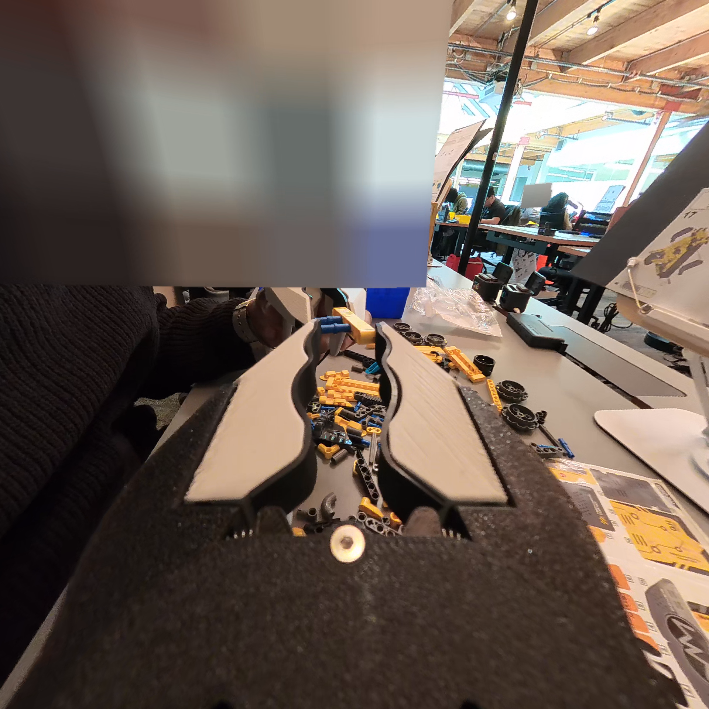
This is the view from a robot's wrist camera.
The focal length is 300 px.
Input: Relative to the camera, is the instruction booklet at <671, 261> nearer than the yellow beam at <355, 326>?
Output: No.
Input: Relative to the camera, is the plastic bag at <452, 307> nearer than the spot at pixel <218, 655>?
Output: No.
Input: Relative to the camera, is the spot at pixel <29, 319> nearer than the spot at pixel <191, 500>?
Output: No.
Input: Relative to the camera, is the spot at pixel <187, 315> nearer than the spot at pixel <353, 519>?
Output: No.
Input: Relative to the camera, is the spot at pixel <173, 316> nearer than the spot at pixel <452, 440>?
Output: No.
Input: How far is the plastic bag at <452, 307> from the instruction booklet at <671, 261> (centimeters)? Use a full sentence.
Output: distance from the plastic bag at <452, 307> to the instruction booklet at <671, 261> is roughly 31.7 centimeters
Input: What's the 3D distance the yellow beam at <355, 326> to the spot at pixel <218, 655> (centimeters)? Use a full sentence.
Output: Measured point to point, the yellow beam at <355, 326> and the spot at pixel <218, 655> are 13.4 centimeters apart.
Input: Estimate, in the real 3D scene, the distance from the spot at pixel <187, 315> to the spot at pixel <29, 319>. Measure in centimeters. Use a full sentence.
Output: The 3D distance between the spot at pixel <187, 315> and the spot at pixel <29, 319> comes to 16.8 centimeters.
